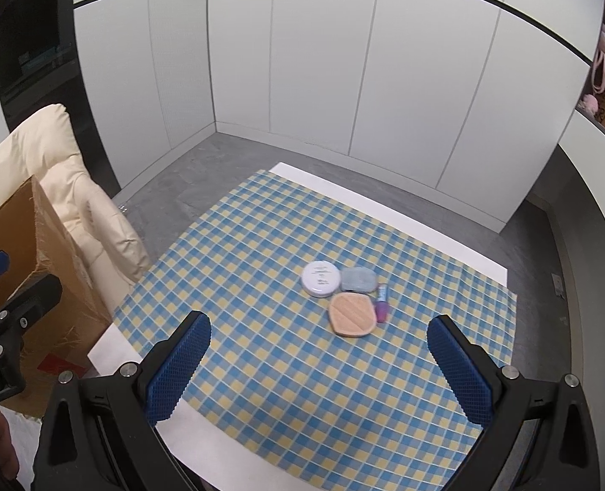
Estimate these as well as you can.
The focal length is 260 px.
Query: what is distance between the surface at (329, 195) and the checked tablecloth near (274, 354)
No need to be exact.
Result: Around 12 inches, point to point.
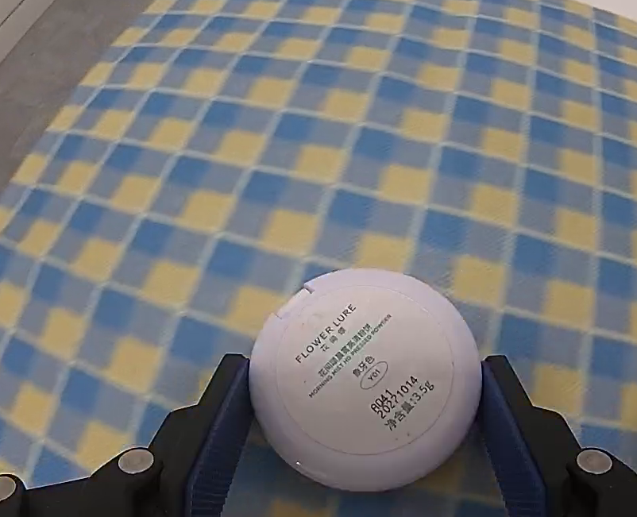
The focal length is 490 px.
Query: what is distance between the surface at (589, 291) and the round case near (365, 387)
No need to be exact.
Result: Around 3 inches, point to point.
